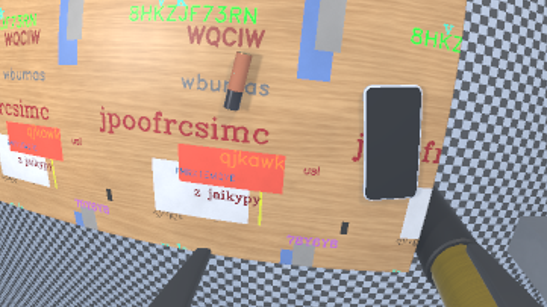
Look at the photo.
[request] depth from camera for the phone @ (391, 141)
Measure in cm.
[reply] About 37.3 cm from the camera.
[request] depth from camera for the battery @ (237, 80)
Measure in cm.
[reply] About 36.3 cm from the camera.
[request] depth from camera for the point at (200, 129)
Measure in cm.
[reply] About 40.6 cm from the camera.
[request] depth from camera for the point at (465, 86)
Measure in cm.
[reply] About 115.5 cm from the camera.
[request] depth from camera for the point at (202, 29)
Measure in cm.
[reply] About 36.6 cm from the camera.
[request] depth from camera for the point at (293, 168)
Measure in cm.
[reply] About 40.7 cm from the camera.
